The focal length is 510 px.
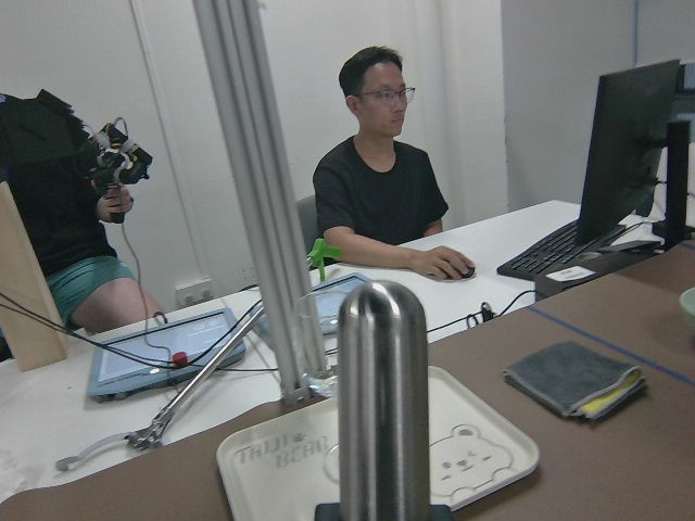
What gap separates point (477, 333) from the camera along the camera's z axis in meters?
0.783

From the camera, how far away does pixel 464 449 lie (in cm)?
55.1

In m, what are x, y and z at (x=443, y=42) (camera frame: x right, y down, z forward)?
(0.484, -1.118, 2.557)

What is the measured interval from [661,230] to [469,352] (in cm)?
80.3

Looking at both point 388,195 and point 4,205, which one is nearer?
point 4,205

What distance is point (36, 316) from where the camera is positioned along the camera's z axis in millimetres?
1054

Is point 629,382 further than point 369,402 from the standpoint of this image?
Yes

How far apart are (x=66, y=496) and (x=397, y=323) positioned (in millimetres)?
615

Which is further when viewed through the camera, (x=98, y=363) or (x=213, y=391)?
(x=98, y=363)

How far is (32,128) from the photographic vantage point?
1.025 meters

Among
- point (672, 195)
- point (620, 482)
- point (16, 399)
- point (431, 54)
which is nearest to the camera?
point (620, 482)

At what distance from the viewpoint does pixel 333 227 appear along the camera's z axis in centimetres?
151.9

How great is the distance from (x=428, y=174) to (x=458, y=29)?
3.569 ft

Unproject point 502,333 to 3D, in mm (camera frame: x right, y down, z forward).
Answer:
(236, 108, 773)

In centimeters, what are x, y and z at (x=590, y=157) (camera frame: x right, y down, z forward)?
(43.1, -18.8, 89.9)

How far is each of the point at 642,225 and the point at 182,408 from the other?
4.118 feet

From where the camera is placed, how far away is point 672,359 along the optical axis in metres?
0.654

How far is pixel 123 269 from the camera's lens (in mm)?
1482

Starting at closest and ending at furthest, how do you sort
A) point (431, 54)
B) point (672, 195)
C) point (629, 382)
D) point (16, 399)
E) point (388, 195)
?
point (629, 382)
point (16, 399)
point (672, 195)
point (388, 195)
point (431, 54)

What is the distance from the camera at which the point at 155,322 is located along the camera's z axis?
1.197m

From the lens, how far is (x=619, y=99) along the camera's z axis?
0.905 m

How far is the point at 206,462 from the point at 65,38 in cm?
225.4

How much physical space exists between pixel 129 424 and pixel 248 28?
67.4cm
